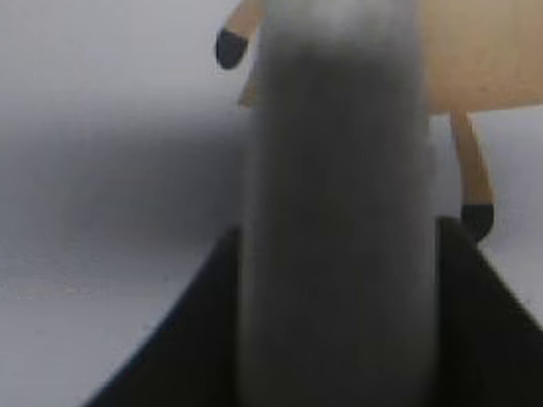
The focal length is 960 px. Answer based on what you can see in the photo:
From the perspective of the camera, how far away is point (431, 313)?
96 millimetres

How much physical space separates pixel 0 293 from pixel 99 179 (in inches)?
1.04

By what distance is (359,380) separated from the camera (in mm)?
87

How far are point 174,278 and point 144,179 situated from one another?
0.017m

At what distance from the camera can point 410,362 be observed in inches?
3.56

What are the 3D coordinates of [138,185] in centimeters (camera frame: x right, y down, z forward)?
(-2.2, -0.3, 16.4)

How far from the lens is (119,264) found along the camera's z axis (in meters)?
0.167

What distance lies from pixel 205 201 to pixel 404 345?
0.077 m

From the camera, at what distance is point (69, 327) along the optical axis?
0.171 m

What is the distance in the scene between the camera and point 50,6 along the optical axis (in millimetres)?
160

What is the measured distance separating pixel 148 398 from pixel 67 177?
8.7 centimetres

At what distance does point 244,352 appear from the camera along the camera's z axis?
9.2cm

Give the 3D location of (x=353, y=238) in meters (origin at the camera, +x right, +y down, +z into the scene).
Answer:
(0.008, 0.003, 0.090)

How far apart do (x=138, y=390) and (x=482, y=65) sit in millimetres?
88

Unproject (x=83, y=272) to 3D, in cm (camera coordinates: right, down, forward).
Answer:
(-3.1, 1.1, 16.8)

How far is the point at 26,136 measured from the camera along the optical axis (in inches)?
6.49

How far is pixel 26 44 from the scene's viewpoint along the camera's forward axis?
161 mm
